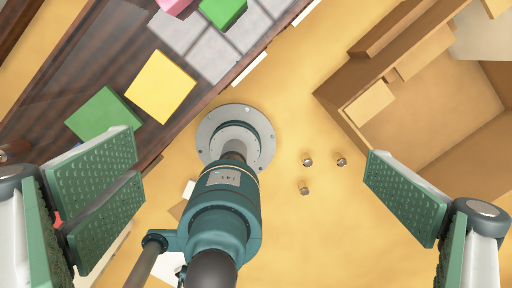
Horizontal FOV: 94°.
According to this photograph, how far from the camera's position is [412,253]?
2.088 metres

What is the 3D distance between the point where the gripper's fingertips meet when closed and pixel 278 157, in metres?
1.581

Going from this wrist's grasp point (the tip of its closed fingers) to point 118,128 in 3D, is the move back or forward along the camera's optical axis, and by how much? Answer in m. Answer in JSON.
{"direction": "back", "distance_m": 0.023}

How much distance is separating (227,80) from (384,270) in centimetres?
223.3

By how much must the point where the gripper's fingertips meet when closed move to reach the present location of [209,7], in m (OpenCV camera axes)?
(-0.147, -0.452, 0.590)

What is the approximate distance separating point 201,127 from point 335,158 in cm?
94.7

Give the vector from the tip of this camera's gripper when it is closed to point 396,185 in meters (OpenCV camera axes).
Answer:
(0.084, 0.009, -0.035)

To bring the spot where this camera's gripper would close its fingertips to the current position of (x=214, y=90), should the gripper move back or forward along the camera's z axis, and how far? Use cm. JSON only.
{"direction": "forward", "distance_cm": 78.5}

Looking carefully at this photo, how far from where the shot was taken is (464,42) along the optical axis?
1.326 m

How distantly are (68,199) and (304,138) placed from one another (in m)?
1.648

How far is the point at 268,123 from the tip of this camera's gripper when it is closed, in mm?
1442

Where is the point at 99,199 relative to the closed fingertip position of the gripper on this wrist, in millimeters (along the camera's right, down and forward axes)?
(-89, 16, -37)

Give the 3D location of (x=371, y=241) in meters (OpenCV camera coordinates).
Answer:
(0.981, 0.828, 2.033)

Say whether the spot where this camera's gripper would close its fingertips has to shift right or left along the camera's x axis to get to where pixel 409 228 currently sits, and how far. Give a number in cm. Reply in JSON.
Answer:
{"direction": "right", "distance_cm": 8.4}

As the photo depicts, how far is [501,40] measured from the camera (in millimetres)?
1130

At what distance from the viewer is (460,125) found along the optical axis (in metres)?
1.652

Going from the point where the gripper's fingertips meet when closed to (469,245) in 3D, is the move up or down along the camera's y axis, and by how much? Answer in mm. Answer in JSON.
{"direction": "down", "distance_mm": 21}

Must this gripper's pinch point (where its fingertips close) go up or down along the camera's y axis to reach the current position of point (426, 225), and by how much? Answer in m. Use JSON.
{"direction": "down", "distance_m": 0.024}

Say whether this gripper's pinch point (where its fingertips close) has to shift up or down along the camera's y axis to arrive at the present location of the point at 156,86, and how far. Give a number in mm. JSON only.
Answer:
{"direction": "up", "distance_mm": 232}

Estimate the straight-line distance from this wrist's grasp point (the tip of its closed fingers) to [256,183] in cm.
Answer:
85.9
